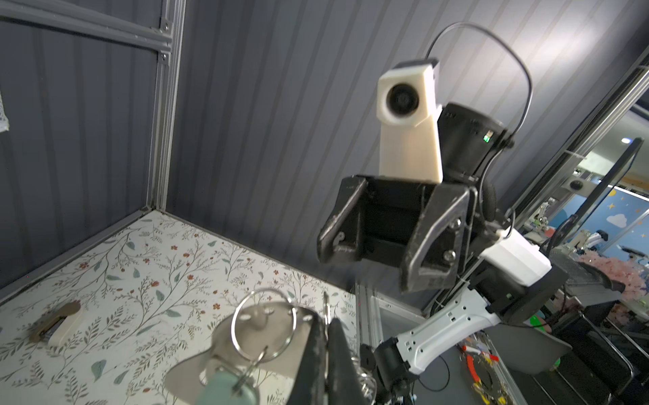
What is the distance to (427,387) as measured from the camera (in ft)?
1.995

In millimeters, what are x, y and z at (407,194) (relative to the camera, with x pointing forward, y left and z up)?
(175, -63, 6)

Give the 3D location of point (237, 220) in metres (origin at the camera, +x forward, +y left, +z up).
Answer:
(0.769, 0.295, -0.057)

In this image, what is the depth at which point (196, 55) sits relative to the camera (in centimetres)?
57.8

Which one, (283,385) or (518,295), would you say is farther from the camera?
(283,385)

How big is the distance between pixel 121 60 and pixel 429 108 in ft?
2.106

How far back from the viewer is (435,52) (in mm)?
523

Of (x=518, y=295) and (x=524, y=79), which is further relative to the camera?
(x=524, y=79)

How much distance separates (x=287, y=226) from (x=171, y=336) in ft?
1.286

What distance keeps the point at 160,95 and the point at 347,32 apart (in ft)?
1.666

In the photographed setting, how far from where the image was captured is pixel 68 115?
42.9 centimetres

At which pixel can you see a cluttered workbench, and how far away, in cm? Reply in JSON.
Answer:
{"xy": [453, 383], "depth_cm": 65.6}

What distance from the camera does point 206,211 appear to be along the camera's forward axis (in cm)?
76.8

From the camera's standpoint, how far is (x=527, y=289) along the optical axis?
369 mm

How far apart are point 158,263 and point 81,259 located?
14.6cm

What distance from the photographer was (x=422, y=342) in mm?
452

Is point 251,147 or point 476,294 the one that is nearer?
point 476,294

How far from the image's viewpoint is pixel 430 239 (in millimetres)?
132
